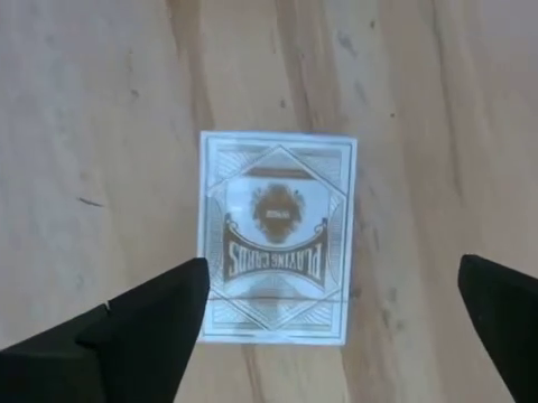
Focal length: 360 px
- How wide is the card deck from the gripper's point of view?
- The breadth of the card deck is about 6.5cm.
